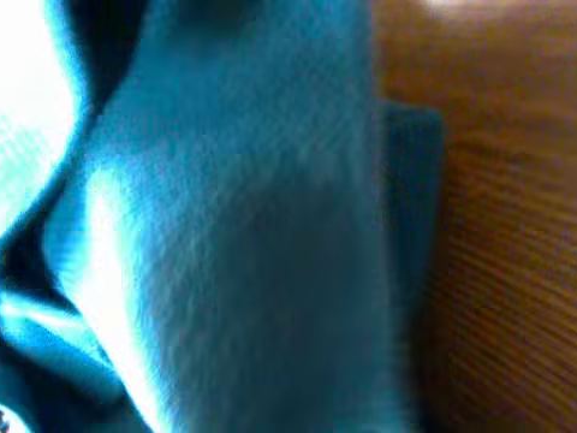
In this picture, how far from the camera is the spot at column 278, row 132?

Approximately 5.7 cm.

In this picture, how far from the camera is the spot at column 447, row 114?

Approximately 7.0 cm.

In this picture, how far from the camera is the spot at column 457, row 117?

Approximately 6.8 cm.

In this picture, how far from the camera is the spot at column 477, row 259?

Approximately 6.9 cm.

